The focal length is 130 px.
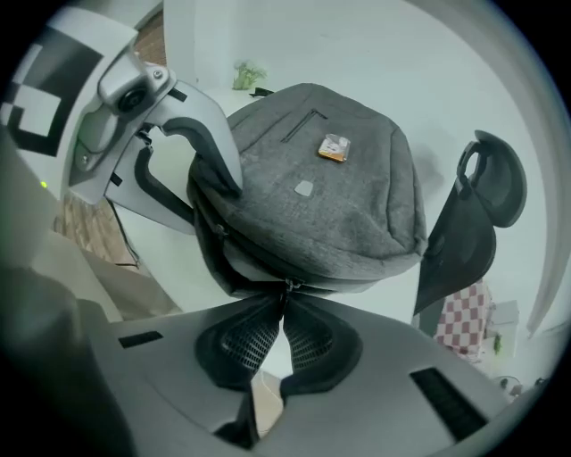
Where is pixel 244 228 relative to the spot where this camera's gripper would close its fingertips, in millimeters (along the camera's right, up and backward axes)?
(-28, 52, -6)

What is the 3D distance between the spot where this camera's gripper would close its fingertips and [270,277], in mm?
12

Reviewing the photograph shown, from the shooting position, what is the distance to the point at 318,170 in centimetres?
17.2

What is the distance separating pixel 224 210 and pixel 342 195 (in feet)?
0.446

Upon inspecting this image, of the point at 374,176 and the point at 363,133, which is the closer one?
the point at 374,176

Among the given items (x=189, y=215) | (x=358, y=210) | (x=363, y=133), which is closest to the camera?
(x=189, y=215)

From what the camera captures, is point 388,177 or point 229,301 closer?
point 229,301

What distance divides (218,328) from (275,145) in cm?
21.1

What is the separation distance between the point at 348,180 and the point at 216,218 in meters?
0.167

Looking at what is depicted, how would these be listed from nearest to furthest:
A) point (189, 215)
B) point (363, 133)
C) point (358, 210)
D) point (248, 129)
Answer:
point (189, 215)
point (358, 210)
point (248, 129)
point (363, 133)

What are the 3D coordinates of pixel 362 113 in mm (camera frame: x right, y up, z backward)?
(179, 258, -229)

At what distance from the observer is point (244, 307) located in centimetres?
7.4

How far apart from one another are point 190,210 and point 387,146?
0.326m

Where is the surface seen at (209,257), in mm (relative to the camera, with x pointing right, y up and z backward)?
(-74, -31, -120)

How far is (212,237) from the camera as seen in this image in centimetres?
12.1

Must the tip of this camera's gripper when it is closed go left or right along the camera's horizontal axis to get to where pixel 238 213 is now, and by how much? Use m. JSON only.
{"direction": "left", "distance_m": 0.035}

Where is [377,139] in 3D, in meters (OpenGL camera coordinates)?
(0.178, 0.166, -0.201)

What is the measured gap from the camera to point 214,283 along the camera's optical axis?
12.5 cm

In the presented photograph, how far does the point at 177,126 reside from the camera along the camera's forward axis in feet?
0.225

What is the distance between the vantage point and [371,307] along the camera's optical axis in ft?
0.456

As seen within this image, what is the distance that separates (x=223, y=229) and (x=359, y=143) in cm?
25.3

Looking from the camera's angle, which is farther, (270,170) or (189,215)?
(270,170)

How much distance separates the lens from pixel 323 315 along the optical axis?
0.222 ft

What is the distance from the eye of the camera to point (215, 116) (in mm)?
85

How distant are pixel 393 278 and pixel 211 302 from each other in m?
0.232

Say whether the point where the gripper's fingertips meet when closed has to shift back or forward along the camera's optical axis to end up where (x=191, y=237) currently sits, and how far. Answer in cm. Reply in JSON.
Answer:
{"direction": "forward", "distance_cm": 3.5}

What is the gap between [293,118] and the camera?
20.8cm
